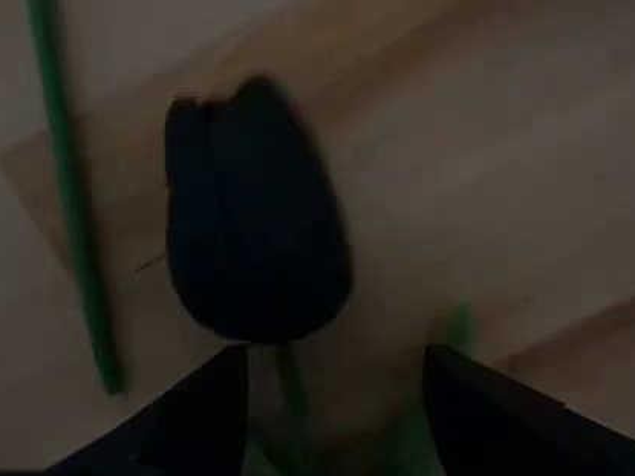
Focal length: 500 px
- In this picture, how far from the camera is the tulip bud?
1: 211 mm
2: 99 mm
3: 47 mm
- 2
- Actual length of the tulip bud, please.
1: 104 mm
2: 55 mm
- 2
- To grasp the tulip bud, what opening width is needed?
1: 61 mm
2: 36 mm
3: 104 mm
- 2
